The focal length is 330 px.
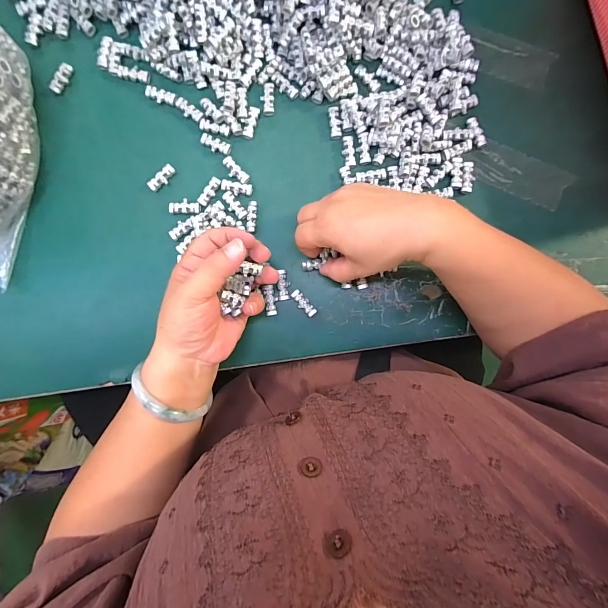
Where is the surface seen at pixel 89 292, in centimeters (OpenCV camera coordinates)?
(-21.0, -1.1, 32.6)

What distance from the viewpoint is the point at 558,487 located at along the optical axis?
170 mm

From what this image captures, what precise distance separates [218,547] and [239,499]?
24 millimetres

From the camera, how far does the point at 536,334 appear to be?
264 millimetres

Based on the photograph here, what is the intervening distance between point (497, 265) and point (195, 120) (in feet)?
1.00

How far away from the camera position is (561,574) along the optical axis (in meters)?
0.15

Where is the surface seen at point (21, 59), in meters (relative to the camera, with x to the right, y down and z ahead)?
(-0.265, -0.229, 0.311)

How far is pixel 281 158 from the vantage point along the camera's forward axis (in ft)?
1.10

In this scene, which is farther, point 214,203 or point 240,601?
point 214,203

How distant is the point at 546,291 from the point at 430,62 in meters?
0.24

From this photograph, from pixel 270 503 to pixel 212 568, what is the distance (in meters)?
0.04

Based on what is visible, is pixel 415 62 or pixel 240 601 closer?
pixel 240 601

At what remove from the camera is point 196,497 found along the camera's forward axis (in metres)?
0.21

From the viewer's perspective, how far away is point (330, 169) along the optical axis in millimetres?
336

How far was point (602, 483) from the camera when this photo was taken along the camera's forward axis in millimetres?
172

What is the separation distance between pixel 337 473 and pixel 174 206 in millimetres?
277

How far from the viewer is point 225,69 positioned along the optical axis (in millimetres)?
327

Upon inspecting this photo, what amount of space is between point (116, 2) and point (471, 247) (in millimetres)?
403

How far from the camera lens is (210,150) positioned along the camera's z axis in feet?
1.09

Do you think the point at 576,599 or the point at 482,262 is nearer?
the point at 576,599

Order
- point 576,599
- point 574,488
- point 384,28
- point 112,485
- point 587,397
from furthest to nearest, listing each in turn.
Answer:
1. point 384,28
2. point 112,485
3. point 587,397
4. point 574,488
5. point 576,599

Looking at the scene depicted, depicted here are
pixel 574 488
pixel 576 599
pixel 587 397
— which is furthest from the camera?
pixel 587 397

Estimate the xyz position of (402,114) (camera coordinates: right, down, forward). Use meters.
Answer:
(0.098, -0.188, 0.330)
